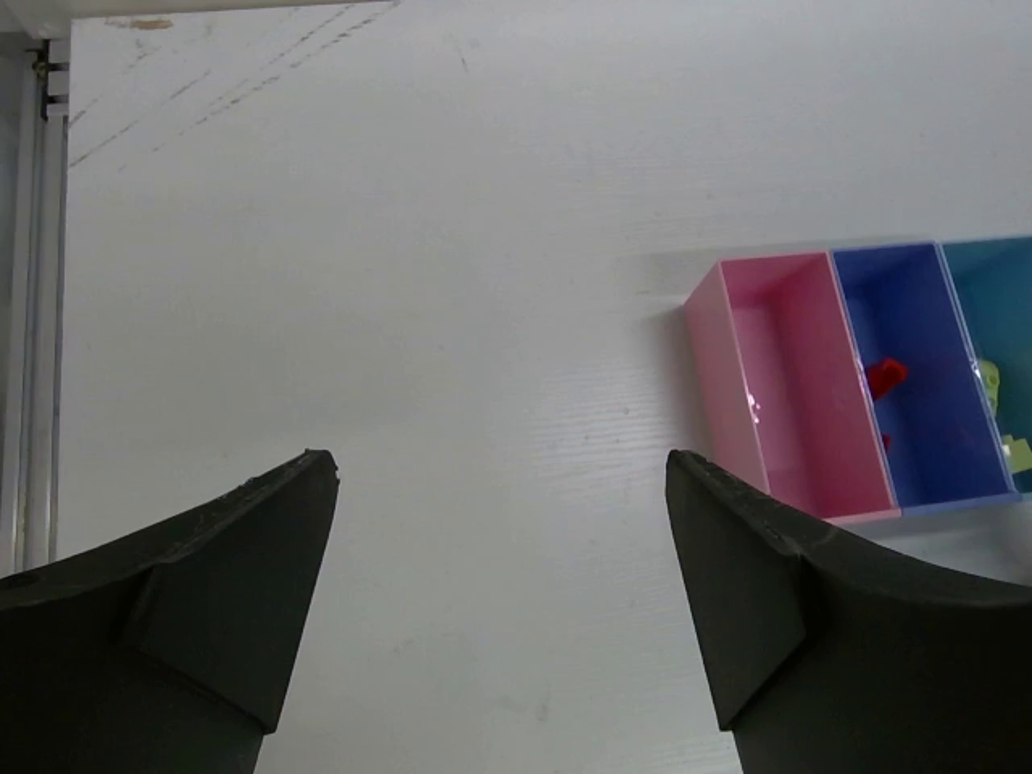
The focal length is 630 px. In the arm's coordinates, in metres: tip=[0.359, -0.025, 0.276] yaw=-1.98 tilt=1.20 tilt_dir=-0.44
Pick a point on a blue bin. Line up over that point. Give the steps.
Blue bin: pixel (927, 437)
Spot straight below the gripper: (482, 546)
Error right in the image ≈ 0.298 m
Error up in the image ≈ 0.068 m
Image right, in the arm's axes = (cos(yaw), sin(yaw)) = (cos(-1.98), sin(-1.98)) = (-0.398, -0.917)
Image up, in the arm's axes = (-sin(yaw), cos(yaw)) = (0.917, -0.398)
Move = error right × image right + error up × image up = 0.298 × (-0.398, -0.917) + 0.068 × (0.917, -0.398) = (-0.056, -0.300) m
Target = tip + move = (0.359, -0.025) + (-0.056, -0.300) = (0.303, -0.325) m
Distance to move = √((-0.056)² + (-0.300)²) = 0.305 m
Lined up already (within 0.02 m)? 0.305 ≥ 0.02, so no
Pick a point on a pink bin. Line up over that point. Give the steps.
Pink bin: pixel (790, 405)
Spot straight below the gripper: (482, 546)
Error right in the image ≈ 0.212 m
Error up in the image ≈ 0.094 m
Image right, in the arm's axes = (cos(yaw), sin(yaw)) = (cos(-1.98), sin(-1.98)) = (-0.398, -0.917)
Image up, in the arm's axes = (-sin(yaw), cos(yaw)) = (0.917, -0.398)
Move = error right × image right + error up × image up = 0.212 × (-0.398, -0.917) + 0.094 × (0.917, -0.398) = (0.002, -0.232) m
Target = tip + move = (0.359, -0.025) + (0.002, -0.232) = (0.361, -0.257) m
Distance to move = √(0.002² + (-0.232)²) = 0.232 m
Lined up already (within 0.02 m)? 0.232 ≥ 0.02, so no
